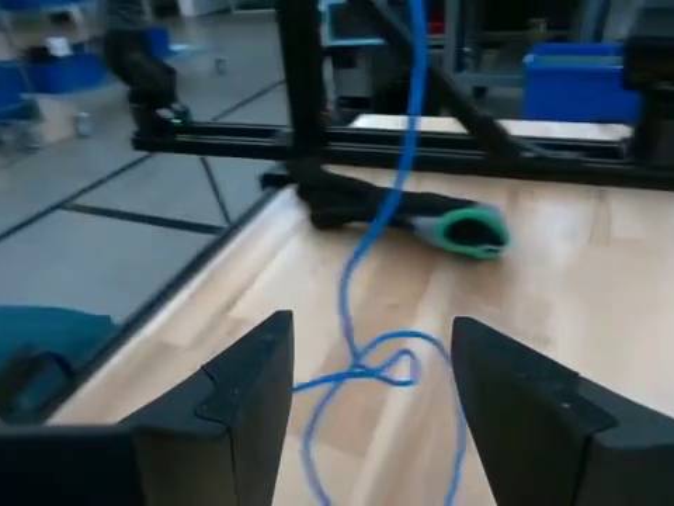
3D dist pixel x=384, y=415 to pixel x=173, y=120 - 526 mm
estimated depth of pixel x=173, y=120 - 622 mm
farther of pixel x=473, y=101 and pixel x=254, y=391 - pixel x=473, y=101
range delta pixel x=52, y=31 minus pixel x=384, y=415 - 3018 mm
pixel x=652, y=203 depth estimate - 406 mm
